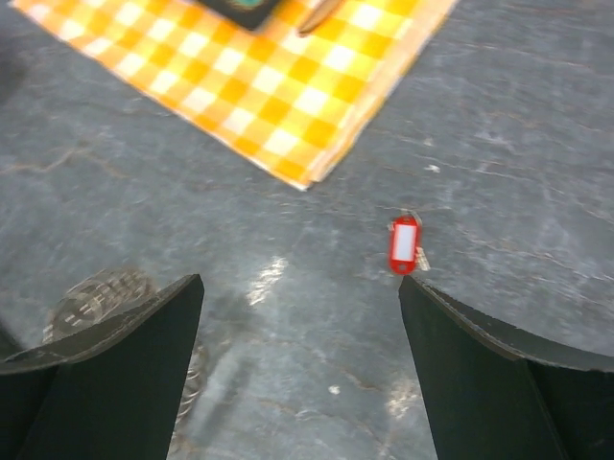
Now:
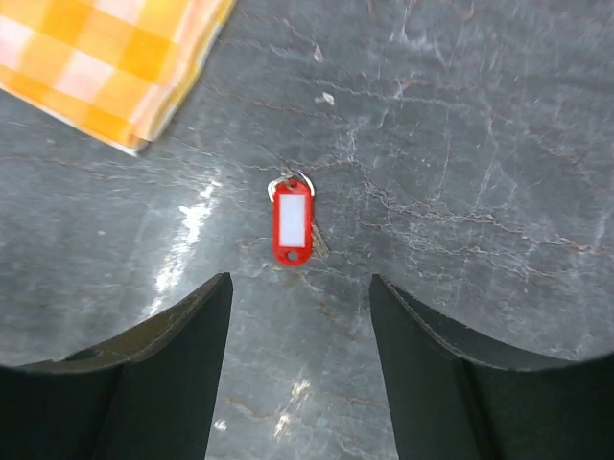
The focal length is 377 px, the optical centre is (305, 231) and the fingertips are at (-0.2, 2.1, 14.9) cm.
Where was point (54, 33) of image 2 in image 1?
[266, 118]
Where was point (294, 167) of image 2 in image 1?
[408, 208]
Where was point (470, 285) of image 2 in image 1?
[534, 302]
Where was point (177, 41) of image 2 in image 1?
[340, 127]
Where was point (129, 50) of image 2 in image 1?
[310, 130]
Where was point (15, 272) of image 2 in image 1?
[208, 258]
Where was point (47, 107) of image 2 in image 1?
[254, 158]
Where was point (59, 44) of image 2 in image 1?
[268, 124]
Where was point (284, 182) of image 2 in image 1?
[402, 216]
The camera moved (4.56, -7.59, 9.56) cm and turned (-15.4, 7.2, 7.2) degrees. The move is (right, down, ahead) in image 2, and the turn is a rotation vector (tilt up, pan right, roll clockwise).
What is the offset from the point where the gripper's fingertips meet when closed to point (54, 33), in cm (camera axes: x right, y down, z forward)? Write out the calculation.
Same point in image 1: (266, 118)
Lens distortion: small
With the camera's turn undone = (266, 118) rotated by (15.4, -7.2, -7.2) degrees = (185, 0)
Parallax in x = 185 - 54 = 131 px
Pixels from centre = 185 - 305 = -120 px
Depth = (focal length · move right - pixels from centre · move ahead) / parallax = (377 · 4.56 - (-120) · 9.56) / 131 = (1719.12 - (-1147.2)) / 131 = 2866.32 / 131 = 21.9 cm
Right of the camera ≈ -14.8 cm
Down from the camera ≈ -11.7 cm
From the fingertips = (right, down, depth) - fingertips = (-14.8, -11.7, 21.9) - (-0.2, 2.1, 14.9) = (-14.6, -13.8, 7.0) cm
Between the fingers? no
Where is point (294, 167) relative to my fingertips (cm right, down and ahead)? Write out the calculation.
Same point in image 1: (408, 208)
Lens distortion: small
With the camera's turn undone = (408, 208) rotated by (15.4, -7.2, -7.2) degrees = (353, 94)
Parallax in y = 94 - 167 = -73 px
Pixels from centre = 94 - 231 = -137 px
Depth = (focal length · move down - pixels from centre · move ahead) / parallax = (377 · (-7.59) - (-137) · 9.56) / (-73) = (-2861.43 - (-1309.72)) / (-73) = -1551.71 / (-73) = 21.3 cm
Right of the camera = (x - centre x) · depth / focal length = (294 - 305) · 21.3 / 377 = -0.6 cm
Down from the camera = (y - centre y) · depth / focal length = (167 - 231) · 21.3 / 377 = -3.6 cm
From the fingertips = (right, down, depth) - fingertips = (-0.6, -3.6, 21.3) - (-0.2, 2.1, 14.9) = (-0.4, -5.7, 6.4) cm
Between the fingers? no
